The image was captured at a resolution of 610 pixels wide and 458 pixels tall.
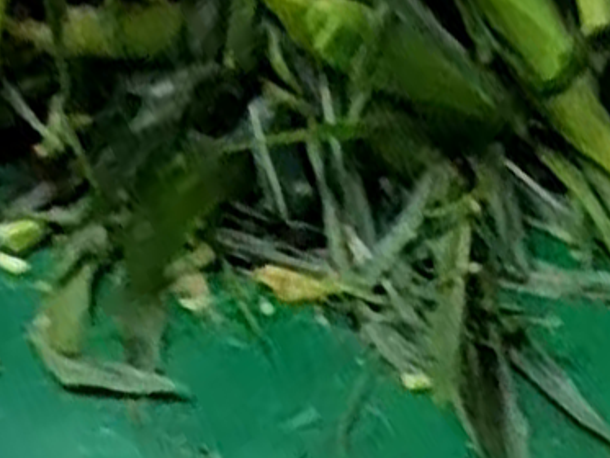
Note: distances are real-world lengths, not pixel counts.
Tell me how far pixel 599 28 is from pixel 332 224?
0.863ft

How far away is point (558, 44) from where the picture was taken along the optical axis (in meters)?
0.949

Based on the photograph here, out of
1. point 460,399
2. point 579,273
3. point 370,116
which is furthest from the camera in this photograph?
point 370,116

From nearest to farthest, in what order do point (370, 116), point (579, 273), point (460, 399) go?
point (460, 399) < point (579, 273) < point (370, 116)

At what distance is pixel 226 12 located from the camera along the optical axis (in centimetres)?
107.3

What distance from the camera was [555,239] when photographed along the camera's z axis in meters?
0.900

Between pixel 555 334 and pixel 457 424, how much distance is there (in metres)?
0.102

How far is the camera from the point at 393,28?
0.935 meters

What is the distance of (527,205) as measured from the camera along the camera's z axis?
0.924m

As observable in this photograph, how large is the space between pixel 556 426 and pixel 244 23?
480 mm

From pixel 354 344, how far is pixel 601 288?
0.177 meters

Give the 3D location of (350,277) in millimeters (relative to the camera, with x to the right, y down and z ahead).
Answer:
(32, 34, 876)

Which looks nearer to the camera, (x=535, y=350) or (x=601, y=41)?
(x=535, y=350)

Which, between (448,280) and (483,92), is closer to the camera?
(448,280)

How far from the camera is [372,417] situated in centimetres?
78.6

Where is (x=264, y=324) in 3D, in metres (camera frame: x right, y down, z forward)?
(-0.028, 0.067, 0.879)

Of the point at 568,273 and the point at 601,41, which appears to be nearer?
the point at 568,273

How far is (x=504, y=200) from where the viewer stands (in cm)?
92.3

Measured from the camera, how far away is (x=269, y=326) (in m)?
0.875

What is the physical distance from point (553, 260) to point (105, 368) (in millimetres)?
322

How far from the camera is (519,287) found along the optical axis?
0.858 meters

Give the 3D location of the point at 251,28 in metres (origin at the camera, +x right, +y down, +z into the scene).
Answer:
(-0.046, -0.172, 1.070)

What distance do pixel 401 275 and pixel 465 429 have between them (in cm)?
16.2
